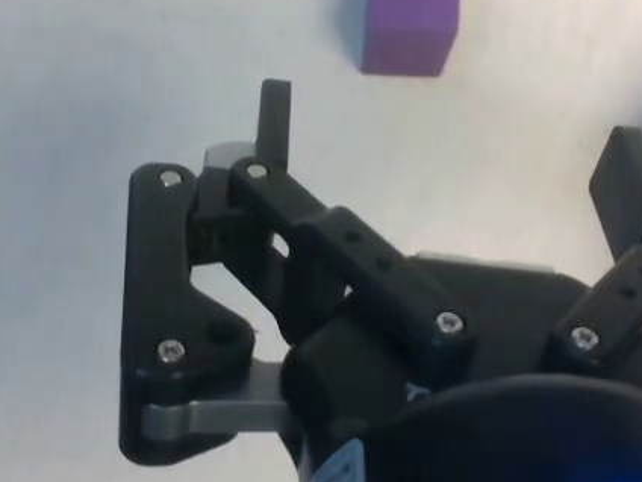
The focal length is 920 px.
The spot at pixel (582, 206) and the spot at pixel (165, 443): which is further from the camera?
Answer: spot at pixel (582, 206)
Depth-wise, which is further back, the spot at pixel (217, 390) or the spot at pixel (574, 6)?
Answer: spot at pixel (574, 6)
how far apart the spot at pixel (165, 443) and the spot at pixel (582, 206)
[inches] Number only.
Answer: 10.3
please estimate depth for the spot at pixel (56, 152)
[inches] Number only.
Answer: 14.0
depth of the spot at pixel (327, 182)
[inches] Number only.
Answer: 14.2
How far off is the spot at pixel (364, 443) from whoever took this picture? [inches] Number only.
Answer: 4.7
